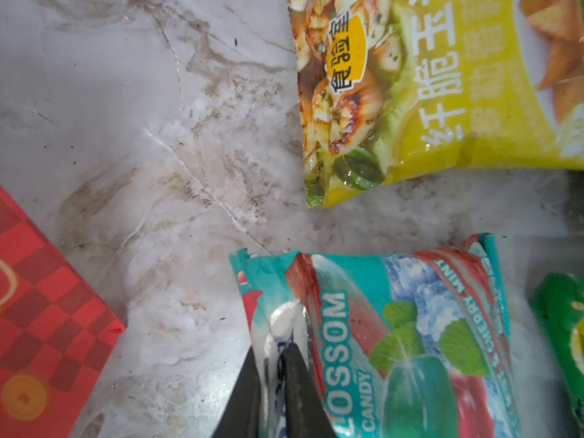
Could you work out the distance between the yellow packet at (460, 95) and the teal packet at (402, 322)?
Looks like 9.0 centimetres.
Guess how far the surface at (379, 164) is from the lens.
It's 11.4 centimetres away.
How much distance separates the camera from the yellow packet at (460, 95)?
Close to 10.6 centimetres.
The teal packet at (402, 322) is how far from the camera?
It's 10.2 centimetres away.
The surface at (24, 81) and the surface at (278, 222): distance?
I get 18.7 centimetres.
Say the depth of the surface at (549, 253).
The depth is 14.3 centimetres.
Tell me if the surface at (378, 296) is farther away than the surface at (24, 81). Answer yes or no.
no
